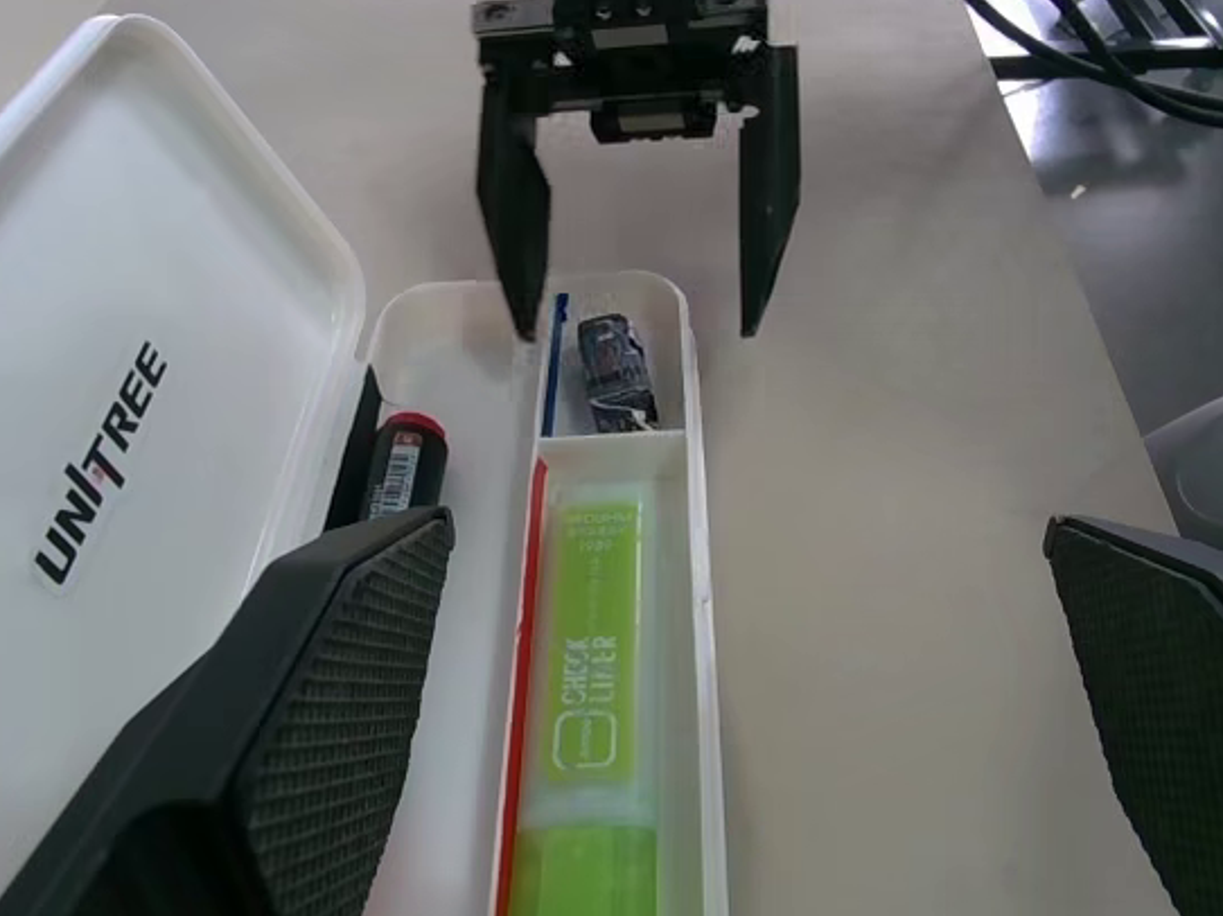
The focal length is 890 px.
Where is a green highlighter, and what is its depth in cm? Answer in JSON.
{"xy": [585, 851], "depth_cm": 17.1}
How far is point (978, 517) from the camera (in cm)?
24.2
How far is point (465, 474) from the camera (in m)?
0.24
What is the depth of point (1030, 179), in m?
0.33
